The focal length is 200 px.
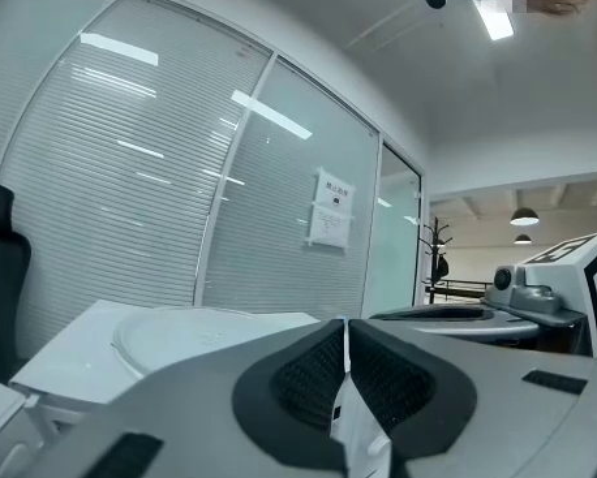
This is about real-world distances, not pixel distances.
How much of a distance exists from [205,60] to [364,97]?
125.7 cm

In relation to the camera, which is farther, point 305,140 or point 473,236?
point 473,236

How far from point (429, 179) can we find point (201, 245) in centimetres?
240.3

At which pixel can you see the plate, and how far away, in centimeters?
(184, 336), 26.5 centimeters

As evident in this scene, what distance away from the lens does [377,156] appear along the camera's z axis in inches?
57.42

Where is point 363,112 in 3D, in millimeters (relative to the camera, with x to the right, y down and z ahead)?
(487, -1033, 1348)

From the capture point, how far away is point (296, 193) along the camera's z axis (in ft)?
3.569

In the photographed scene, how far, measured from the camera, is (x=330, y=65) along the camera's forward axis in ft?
3.910

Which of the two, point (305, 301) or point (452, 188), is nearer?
point (305, 301)

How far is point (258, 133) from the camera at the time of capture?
38.02 inches

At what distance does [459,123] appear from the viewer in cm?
168.0

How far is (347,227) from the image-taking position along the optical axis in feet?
4.178

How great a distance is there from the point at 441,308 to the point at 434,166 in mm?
2540

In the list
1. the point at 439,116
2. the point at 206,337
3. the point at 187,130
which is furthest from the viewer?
the point at 439,116

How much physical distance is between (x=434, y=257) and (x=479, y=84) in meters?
2.243

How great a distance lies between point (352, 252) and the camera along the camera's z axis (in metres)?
1.304

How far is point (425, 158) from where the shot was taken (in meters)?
1.926

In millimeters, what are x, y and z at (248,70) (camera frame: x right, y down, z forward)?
(-331, -934, 908)
